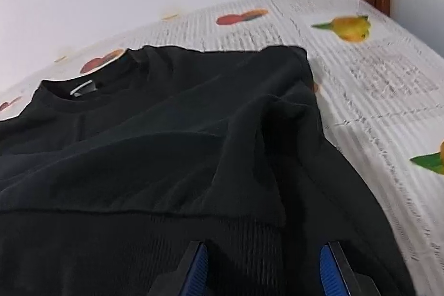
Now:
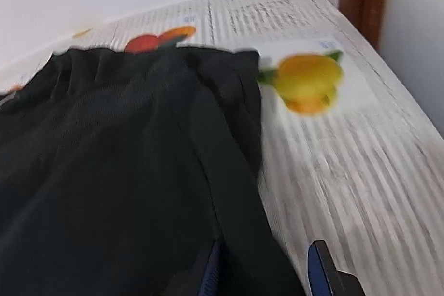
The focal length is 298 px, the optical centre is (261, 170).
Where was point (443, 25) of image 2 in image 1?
[430, 1]
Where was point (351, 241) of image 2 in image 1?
[394, 89]
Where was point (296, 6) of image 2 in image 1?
out of view
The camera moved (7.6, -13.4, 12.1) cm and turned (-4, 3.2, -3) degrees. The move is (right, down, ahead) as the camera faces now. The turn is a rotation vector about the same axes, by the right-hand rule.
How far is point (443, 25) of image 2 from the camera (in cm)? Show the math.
In image 1: (430, 1)
Lens distortion: too large to triangulate
Depth ≈ 24.6 cm
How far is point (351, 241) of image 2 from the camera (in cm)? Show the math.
In image 1: (394, 89)
Lens distortion: too large to triangulate
Depth ≈ 15.5 cm
